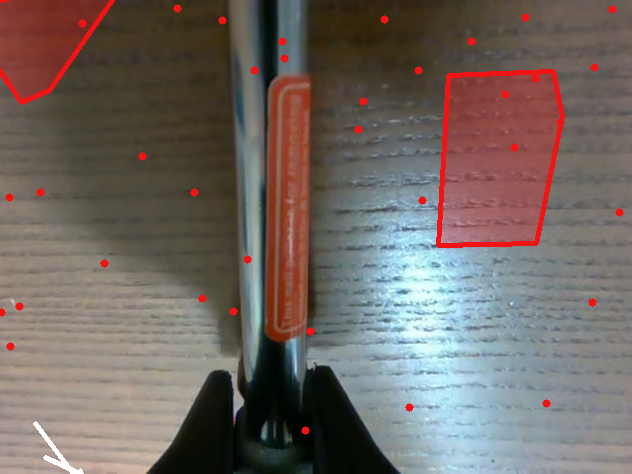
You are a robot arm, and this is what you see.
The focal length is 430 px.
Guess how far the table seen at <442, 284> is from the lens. Approx. 0.097 m.
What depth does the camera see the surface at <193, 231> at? Approx. 0.090 m.
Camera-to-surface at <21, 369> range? Approx. 0.112 m.
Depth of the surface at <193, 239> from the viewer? Approx. 0.091 m.
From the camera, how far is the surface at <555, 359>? Approx. 0.108 m.
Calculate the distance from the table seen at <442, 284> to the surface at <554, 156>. Approx. 0.034 m.
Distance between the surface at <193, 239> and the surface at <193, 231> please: Approx. 0.002 m.
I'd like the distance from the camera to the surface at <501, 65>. Approx. 0.074 m.
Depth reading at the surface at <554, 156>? Approx. 0.082 m.
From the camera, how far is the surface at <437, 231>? Approx. 0.090 m.
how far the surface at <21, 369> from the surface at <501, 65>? Approx. 0.136 m.
